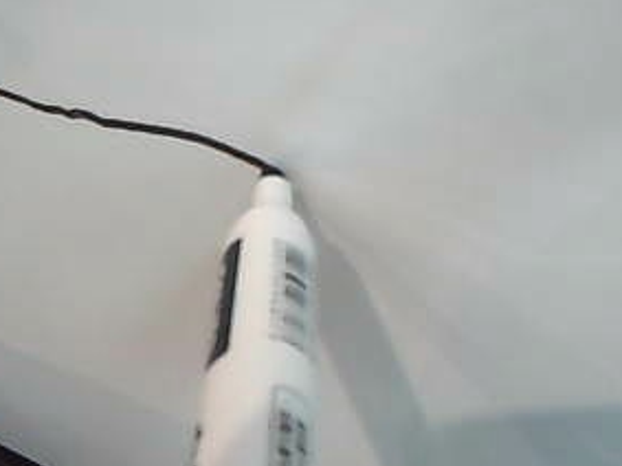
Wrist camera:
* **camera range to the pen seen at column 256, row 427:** 11.1cm
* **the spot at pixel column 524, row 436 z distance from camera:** 19.2cm
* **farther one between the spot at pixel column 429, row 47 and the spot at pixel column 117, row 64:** the spot at pixel column 117, row 64
